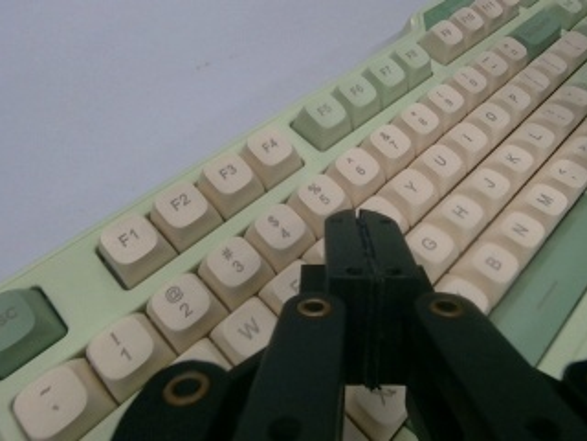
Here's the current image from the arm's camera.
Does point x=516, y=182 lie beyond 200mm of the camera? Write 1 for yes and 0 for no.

0

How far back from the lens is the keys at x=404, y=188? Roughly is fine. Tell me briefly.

144mm from the camera.

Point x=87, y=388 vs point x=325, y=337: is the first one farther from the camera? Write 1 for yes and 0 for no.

1

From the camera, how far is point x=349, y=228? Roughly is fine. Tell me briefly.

Estimated at 88mm.

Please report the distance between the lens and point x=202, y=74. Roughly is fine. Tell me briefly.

Approximately 234mm.

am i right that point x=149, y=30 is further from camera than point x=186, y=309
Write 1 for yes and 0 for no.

1

